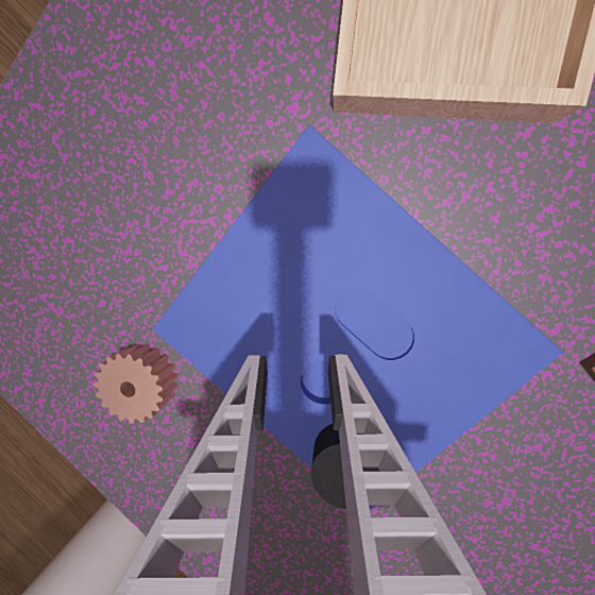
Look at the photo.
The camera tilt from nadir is 13°.
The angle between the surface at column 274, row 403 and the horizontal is 0°.
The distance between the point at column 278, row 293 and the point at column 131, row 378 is 4.8 inches.
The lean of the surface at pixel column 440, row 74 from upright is 90°.
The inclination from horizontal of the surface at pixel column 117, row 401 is 0°.
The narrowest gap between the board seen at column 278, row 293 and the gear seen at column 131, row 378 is 0.7 inches.
